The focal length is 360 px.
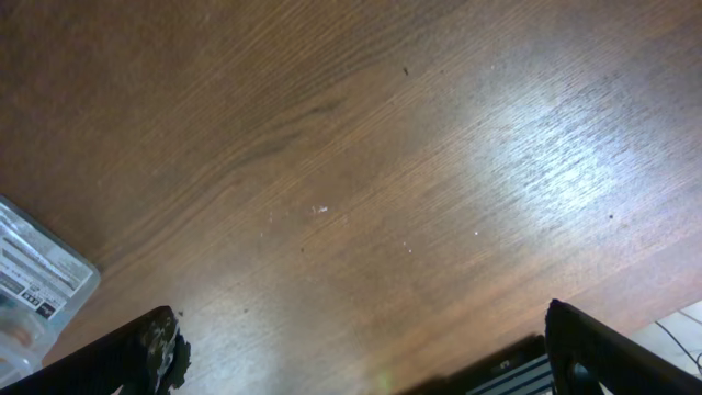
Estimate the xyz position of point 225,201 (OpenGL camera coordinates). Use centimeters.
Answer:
(-9.8, -0.4, -28.6)

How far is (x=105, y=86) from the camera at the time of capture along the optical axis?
24.3cm

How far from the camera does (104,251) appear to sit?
11.92 inches

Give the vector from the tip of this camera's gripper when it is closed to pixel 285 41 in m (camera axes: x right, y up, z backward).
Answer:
(-0.041, 0.138, -0.140)

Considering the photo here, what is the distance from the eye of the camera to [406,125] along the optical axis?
0.264 m

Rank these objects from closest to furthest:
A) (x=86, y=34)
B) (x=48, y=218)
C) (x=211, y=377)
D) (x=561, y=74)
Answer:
(x=86, y=34) < (x=561, y=74) < (x=48, y=218) < (x=211, y=377)

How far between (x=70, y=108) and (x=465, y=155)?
0.290 m

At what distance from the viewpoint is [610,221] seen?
309 millimetres

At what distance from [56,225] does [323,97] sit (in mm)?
244

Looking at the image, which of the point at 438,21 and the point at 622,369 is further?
the point at 438,21

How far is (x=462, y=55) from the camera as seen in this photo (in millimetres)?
244

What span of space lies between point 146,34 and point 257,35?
0.235 ft

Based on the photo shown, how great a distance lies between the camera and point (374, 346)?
0.367m

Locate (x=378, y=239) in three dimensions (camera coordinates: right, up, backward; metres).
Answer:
(0.027, -0.037, -0.308)

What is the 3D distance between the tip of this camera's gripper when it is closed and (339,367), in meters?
0.322

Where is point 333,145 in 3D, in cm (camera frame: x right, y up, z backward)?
(-1.0, 3.8, -26.9)

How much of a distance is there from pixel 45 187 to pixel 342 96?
0.241 metres

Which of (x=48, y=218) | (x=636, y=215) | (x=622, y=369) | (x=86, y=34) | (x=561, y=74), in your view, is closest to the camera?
(x=622, y=369)

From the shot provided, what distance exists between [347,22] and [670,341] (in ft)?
1.520

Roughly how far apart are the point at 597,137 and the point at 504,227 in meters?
0.099

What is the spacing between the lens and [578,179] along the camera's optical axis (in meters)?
0.290

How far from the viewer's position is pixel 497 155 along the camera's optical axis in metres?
0.278

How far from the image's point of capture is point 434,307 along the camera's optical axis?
0.347 meters

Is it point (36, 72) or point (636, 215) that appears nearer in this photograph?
point (36, 72)

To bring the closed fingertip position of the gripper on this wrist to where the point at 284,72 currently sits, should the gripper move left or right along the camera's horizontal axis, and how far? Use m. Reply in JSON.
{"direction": "left", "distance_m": 0.043}

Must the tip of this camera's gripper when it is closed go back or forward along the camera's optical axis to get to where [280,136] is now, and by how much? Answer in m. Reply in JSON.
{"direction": "forward", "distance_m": 0.169}
